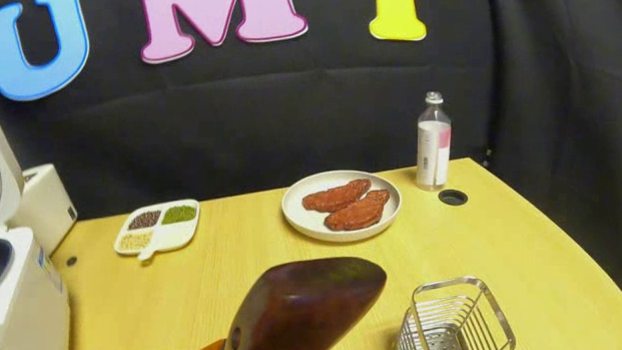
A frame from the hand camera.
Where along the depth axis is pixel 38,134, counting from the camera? Roughly 54.7 centimeters.
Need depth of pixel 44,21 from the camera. 44.1 centimeters.
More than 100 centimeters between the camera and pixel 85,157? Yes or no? No
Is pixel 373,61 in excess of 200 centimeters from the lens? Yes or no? No
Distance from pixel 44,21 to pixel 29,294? Just about 65.6 centimeters.
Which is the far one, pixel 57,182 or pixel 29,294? The farther one is pixel 57,182.
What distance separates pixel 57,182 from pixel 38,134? ~15.7 centimeters
